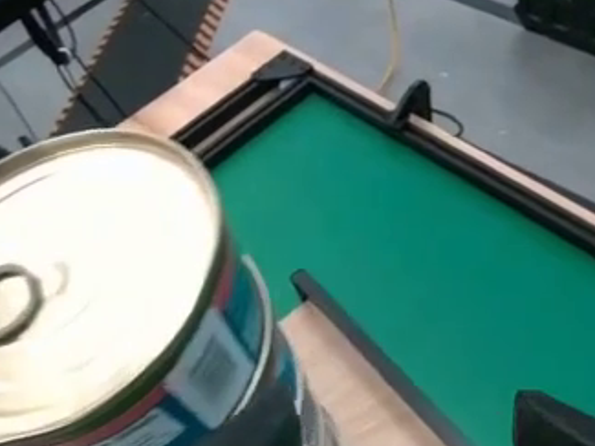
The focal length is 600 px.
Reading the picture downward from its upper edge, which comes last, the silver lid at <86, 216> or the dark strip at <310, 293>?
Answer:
The dark strip.
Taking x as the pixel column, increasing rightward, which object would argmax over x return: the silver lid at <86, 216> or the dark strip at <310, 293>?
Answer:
The dark strip.
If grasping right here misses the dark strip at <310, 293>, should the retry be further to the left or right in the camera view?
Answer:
Left.
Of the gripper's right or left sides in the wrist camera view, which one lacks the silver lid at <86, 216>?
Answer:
Right.
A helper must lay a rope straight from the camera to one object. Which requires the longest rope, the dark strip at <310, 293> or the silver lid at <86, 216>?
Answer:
The dark strip.
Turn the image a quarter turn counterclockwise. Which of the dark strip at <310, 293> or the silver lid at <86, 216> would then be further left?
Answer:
The silver lid.
